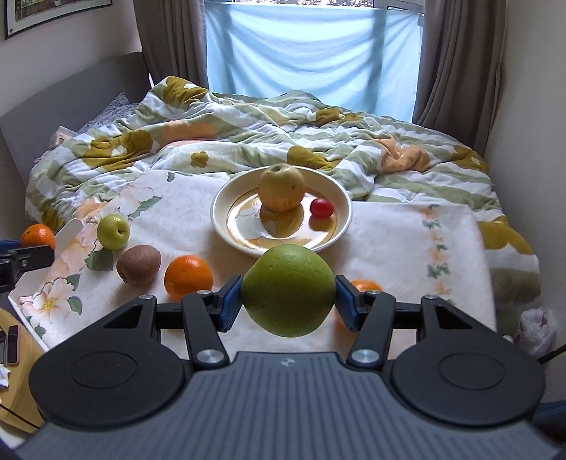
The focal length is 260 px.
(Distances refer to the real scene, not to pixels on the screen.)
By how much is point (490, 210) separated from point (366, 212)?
57.5 cm

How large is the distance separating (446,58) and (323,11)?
0.709 metres

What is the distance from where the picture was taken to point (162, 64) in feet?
4.434

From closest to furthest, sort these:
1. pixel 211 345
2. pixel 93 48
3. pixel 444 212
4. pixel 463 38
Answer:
pixel 211 345 < pixel 444 212 < pixel 463 38 < pixel 93 48

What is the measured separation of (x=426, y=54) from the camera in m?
1.004

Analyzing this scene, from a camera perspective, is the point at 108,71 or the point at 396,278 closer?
the point at 396,278

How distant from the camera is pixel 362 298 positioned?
0.100 metres

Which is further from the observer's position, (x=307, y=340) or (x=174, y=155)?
(x=174, y=155)

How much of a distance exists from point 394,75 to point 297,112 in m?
0.675

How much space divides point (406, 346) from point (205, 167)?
775mm

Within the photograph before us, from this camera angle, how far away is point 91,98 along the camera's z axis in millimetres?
1046

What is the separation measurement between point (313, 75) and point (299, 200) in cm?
130.8

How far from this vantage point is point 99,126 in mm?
1015

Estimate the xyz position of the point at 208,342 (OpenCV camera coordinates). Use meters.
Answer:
(-0.021, 0.034, 0.064)

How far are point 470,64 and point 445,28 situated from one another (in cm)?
22.2

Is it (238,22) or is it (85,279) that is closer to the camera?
(85,279)

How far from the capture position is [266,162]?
83.3 cm

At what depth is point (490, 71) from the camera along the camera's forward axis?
83.8cm

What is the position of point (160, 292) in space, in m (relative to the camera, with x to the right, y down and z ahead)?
(-0.156, 0.093, 0.294)

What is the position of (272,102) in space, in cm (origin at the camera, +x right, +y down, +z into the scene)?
(-7.0, -58.1, 123.9)

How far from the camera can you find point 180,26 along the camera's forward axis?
3.815 ft

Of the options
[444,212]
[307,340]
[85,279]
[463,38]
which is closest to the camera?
[307,340]

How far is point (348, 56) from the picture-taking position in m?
1.265
